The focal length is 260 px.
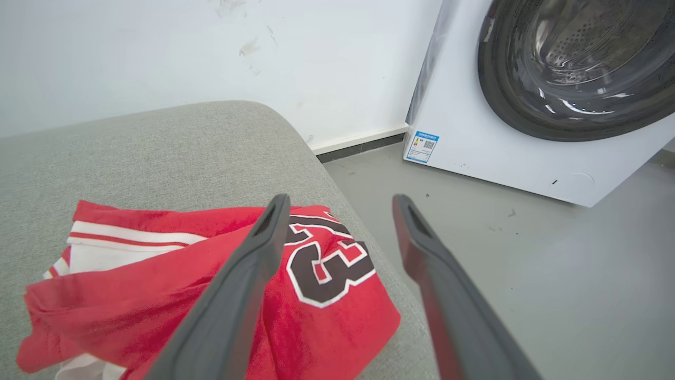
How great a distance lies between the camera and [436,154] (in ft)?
2.81

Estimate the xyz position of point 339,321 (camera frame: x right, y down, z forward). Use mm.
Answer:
(3, 86, 161)

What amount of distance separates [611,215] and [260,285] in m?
1.23

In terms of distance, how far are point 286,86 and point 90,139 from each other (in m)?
0.43

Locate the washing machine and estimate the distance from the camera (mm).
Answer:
(475,163), 851 mm

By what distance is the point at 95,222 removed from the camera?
18.0 cm

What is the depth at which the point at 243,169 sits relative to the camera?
28.8 centimetres

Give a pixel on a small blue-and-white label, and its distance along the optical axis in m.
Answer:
(422,146), 0.845 m

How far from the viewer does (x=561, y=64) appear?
0.62 m

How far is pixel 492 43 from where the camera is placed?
1.948ft

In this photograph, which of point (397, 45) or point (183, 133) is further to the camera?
point (397, 45)

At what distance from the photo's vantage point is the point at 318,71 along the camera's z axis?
652 mm

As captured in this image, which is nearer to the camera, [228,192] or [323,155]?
[228,192]

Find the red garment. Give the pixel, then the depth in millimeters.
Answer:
(157, 295), 134 millimeters

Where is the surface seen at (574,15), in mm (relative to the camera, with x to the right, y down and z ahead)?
(541, -381, 547)

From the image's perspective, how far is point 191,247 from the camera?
0.18m

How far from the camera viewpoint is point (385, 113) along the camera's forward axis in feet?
2.86

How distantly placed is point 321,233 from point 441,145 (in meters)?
0.74

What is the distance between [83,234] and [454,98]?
80.1 centimetres

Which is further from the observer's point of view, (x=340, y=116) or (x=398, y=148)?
(x=398, y=148)
